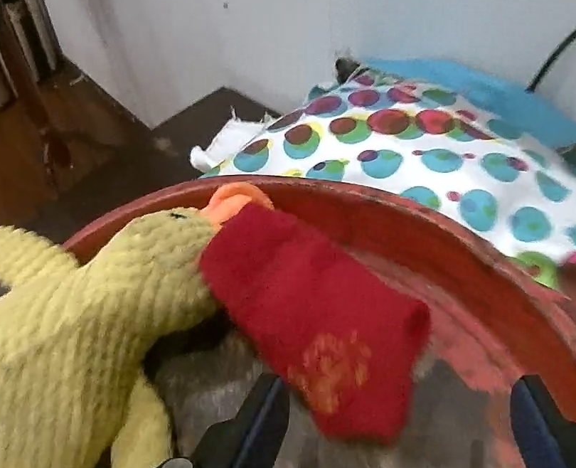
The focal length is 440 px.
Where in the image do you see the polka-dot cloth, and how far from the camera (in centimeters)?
(471, 178), 22.3 centimeters

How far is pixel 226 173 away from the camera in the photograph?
28.0 cm

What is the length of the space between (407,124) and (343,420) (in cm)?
18.7

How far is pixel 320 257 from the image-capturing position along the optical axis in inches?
6.62

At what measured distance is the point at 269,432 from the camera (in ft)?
0.310

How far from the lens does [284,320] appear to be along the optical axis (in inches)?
6.35

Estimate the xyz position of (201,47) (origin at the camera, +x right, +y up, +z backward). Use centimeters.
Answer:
(-15.9, 31.1, -68.8)

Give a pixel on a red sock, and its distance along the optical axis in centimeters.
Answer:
[322, 328], 15.6 centimeters

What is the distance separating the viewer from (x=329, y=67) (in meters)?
0.460

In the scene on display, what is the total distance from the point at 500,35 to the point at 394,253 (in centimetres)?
19.4

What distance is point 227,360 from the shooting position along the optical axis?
0.210 m

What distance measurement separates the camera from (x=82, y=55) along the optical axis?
1.619 m

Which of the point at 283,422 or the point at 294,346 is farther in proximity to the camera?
the point at 294,346

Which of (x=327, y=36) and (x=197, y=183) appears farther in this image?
(x=327, y=36)

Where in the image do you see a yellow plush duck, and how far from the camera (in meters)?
(45, 349), 0.156 meters

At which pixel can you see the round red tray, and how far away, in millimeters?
(514,285), 168 millimeters

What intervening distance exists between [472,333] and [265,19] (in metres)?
0.459

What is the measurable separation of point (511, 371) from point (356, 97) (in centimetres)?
21.1

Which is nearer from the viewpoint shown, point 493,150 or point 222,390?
point 222,390

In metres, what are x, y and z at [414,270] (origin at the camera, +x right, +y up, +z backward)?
(0.064, -0.019, -0.217)

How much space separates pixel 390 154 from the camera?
247 millimetres
